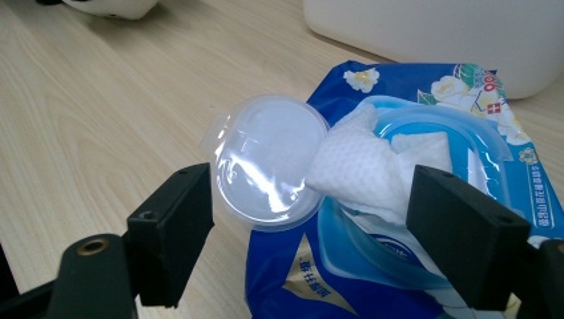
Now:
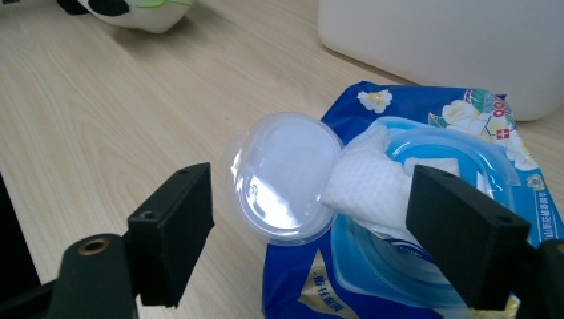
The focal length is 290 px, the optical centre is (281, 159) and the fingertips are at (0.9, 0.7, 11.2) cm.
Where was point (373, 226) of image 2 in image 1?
[359, 207]
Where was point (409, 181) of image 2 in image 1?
[396, 158]
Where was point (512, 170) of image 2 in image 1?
[504, 145]
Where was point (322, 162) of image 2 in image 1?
[307, 144]
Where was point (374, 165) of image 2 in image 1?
[360, 143]
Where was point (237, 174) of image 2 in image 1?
[218, 159]
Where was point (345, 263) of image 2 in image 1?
[332, 247]
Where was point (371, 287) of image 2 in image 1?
[360, 271]
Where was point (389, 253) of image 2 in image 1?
[376, 234]
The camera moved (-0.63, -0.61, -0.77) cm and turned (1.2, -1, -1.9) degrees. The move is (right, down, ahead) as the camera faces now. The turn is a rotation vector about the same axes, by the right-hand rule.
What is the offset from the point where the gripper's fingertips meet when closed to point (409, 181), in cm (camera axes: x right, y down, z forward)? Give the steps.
In image 1: (396, 158)
Lens distortion: small
With the camera's turn undone = (396, 158) rotated by (-1.2, 1, 1.9) degrees = (402, 168)
Shift in y = 168 - 181 = -13 px
Pixels from centre = 168 - 159 = 9 px
Depth = (focal length · move down - pixels from centre · move ahead) / shift = (290 · (-0.61) - 9 · (-0.77)) / (-13) = (-176.9 - (-6.93)) / (-13) = -169.97 / (-13) = 13.1 cm
Right of the camera = (x - centre x) · depth / focal length = (409 - 281) · 13.1 / 290 = 5.8 cm
Down from the camera = (y - centre y) · depth / focal length = (181 - 159) · 13.1 / 290 = 1.0 cm
Offset = (right, down, depth) - fingertips = (5.8, 1.0, 13.1) - (0.9, 0.7, 11.2) = (4.9, 0.3, 1.9) cm
Between the fingers? no
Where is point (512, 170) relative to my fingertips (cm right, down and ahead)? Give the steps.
In image 1: (504, 145)
Lens distortion: small, but the parallax is too slight for a reliable depth
Depth by eye ≈ 14.6 cm
Right of the camera ≈ 11.8 cm
Down from the camera ≈ 0.6 cm
Offset = (right, down, depth) - fingertips = (11.8, 0.6, 14.6) - (0.9, 0.7, 11.2) = (10.9, -0.1, 3.4) cm
Between the fingers? no
